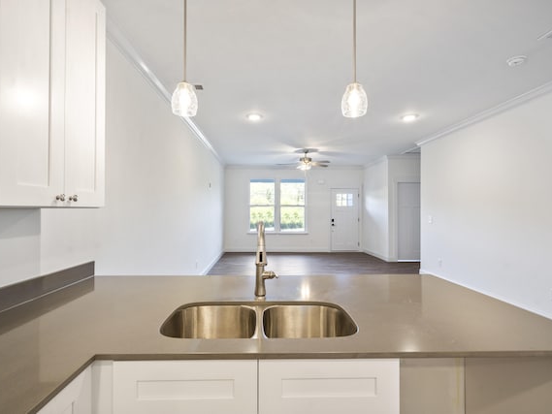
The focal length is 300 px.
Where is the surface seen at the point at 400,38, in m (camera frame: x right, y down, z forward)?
(0.95, -1.29, 2.33)

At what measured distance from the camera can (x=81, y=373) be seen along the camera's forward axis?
31.3 inches

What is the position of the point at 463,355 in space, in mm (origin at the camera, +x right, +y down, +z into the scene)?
(546, 434, 894)

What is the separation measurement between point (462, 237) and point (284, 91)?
3609 mm

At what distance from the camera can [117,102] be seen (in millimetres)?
2221

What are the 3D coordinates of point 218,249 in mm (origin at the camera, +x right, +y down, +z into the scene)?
(-1456, 1079, 7520)

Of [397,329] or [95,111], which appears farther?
[95,111]

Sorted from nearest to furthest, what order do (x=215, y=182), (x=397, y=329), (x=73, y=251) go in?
1. (x=397, y=329)
2. (x=73, y=251)
3. (x=215, y=182)

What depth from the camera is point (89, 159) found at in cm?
130

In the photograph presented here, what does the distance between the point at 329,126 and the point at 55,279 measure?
13.8 ft

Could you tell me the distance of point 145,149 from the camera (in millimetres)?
2723

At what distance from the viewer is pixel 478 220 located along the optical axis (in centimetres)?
441

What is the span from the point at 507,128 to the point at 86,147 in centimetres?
463

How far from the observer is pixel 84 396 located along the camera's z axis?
820 millimetres

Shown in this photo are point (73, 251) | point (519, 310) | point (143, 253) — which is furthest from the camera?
point (143, 253)

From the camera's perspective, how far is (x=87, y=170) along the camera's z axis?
4.22ft

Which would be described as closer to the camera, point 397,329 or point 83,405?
point 83,405

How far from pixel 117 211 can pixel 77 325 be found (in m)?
1.35

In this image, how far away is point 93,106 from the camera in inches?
52.0

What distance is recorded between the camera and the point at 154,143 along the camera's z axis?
297 centimetres

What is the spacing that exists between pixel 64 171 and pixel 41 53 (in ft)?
1.33

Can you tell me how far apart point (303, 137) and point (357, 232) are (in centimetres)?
453
